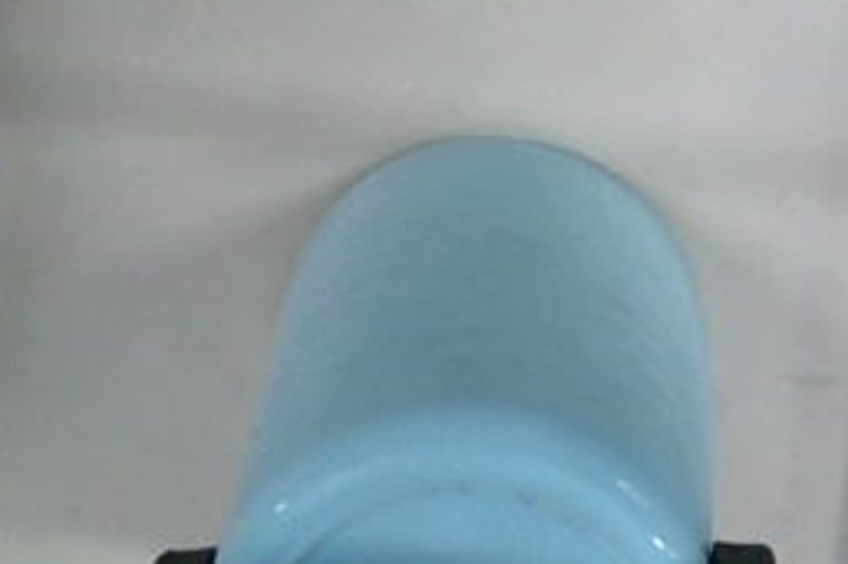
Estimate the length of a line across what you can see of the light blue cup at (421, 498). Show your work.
Physical size ≈ 5.2 cm
Edges: (239, 498), (707, 498)
Size in the image = 707 − 239 = 468 px
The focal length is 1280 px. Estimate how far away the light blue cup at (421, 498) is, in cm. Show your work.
Depth = focal length × physical size / size in the image = 1280 × 5.2 / 468 = 14.2 cm
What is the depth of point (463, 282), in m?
0.17
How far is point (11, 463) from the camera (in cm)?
22.1
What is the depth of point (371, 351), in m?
0.15
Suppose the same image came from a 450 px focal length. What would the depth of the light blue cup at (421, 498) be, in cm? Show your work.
Depth = focal length × physical size / size in the image = 450 × 5.2 / 468 = 5.0 cm
